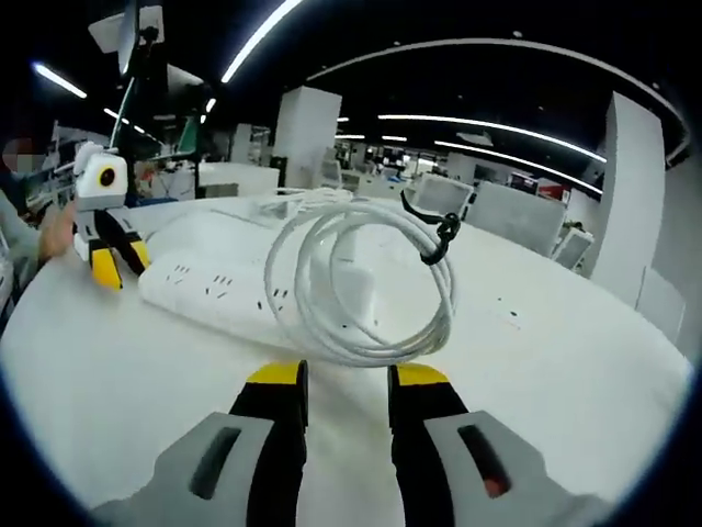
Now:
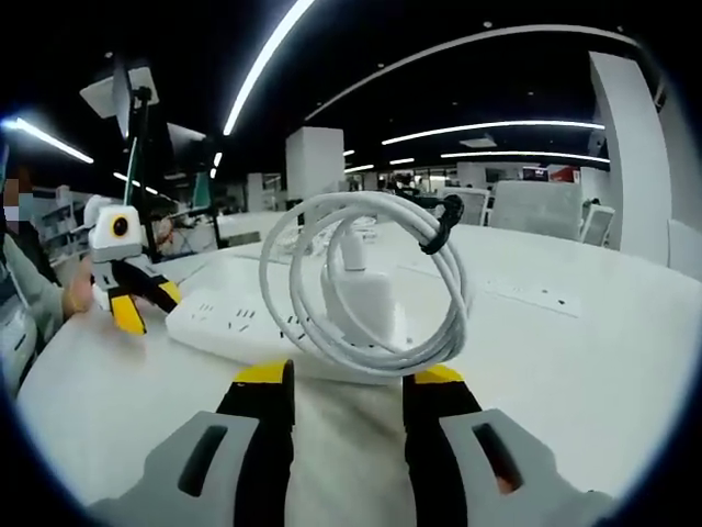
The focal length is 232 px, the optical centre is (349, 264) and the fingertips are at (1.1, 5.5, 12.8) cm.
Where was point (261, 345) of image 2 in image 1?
[239, 314]
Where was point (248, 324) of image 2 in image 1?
[226, 291]
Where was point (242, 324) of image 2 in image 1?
[220, 291]
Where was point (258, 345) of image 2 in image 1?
[236, 314]
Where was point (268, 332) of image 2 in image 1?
[246, 301]
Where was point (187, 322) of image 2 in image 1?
[161, 283]
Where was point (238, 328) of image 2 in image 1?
[216, 295]
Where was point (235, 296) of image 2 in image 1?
[212, 259]
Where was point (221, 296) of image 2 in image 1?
[197, 257]
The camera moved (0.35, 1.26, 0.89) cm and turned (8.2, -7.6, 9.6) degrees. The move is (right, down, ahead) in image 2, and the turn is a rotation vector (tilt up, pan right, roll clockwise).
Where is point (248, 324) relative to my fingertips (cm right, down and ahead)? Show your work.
Match in image 1: (226, 291)
Lens distortion: too large to triangulate
Depth ≈ 15.6 cm
Right of the camera ≈ -7.5 cm
Down from the camera ≈ 4.4 cm
Offset = (right, down, depth) - fingertips = (-7.5, 4.4, 15.6) - (1.1, 5.5, 12.8) = (-8.6, -1.1, 2.8) cm
Would the fingertips close on that exact spot? no
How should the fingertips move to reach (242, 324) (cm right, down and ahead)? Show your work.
Match in image 1: (220, 291)
Lens distortion: too large to triangulate
Depth ≈ 15.5 cm
Right of the camera ≈ -7.9 cm
Down from the camera ≈ 4.5 cm
Offset = (right, down, depth) - fingertips = (-7.9, 4.5, 15.5) - (1.1, 5.5, 12.8) = (-9.0, -1.0, 2.7) cm
Would the fingertips close on that exact spot? no
